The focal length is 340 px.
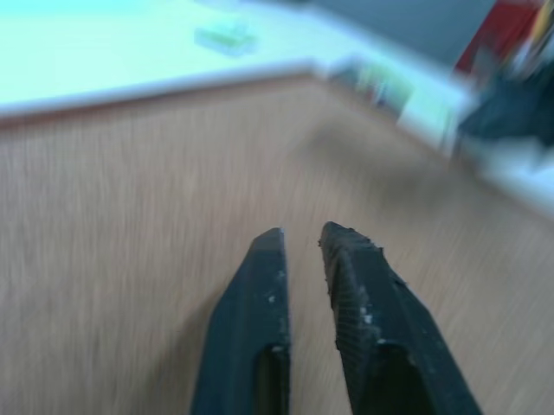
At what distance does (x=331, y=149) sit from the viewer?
0.252m

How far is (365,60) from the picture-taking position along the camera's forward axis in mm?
515

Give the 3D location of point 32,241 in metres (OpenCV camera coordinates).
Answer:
(-0.092, 0.011, 0.127)

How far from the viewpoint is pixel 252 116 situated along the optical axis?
0.833 feet

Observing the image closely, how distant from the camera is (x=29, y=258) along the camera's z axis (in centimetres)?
12.2

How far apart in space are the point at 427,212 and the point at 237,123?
0.142 m

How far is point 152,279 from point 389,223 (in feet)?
0.450

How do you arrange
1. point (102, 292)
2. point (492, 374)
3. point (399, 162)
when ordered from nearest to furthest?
point (102, 292), point (492, 374), point (399, 162)

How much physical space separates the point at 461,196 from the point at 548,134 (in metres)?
0.104

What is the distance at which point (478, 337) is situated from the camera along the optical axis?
0.158 metres

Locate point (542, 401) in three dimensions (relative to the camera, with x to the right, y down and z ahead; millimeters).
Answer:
(111, 80, 142)

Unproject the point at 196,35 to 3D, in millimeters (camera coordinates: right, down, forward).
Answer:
(-90, -200, 383)

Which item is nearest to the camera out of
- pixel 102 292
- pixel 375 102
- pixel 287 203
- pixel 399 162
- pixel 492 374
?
pixel 102 292

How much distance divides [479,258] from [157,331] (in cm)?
18.5

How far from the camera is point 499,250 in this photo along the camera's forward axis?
21.7 centimetres

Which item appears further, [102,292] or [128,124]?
[128,124]

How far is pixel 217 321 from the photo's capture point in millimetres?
67

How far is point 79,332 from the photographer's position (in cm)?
10.9

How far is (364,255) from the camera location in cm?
7.7

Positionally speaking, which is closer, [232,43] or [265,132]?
[265,132]

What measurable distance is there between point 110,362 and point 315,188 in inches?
5.56

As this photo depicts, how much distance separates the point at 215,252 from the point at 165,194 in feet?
0.138

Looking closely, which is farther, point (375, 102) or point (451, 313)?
point (375, 102)
